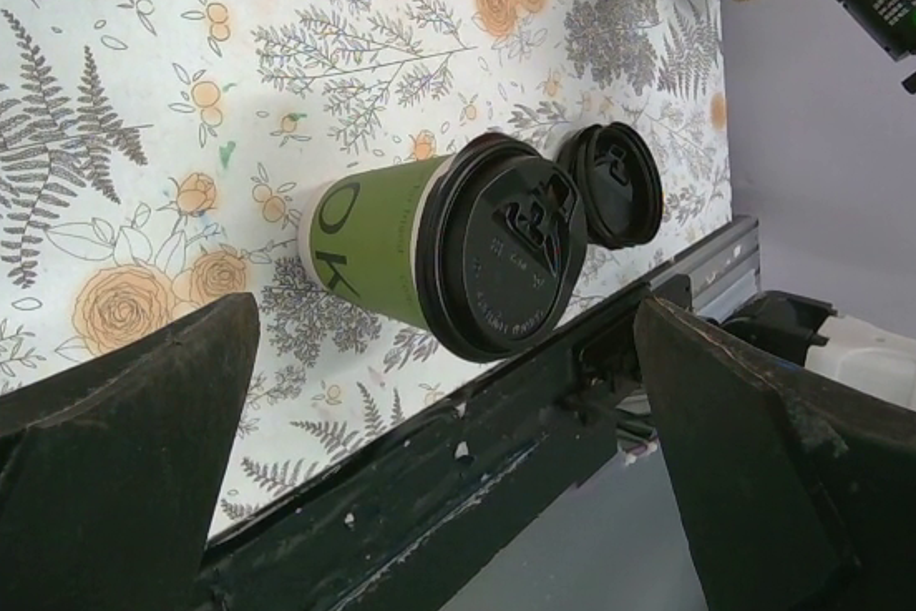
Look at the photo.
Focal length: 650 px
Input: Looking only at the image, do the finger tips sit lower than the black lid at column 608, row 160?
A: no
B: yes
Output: B
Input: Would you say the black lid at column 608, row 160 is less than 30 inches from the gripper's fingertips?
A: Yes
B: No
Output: A
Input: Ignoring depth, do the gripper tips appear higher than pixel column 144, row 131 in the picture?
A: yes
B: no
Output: B
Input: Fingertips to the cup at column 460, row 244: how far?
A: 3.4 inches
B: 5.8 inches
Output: A
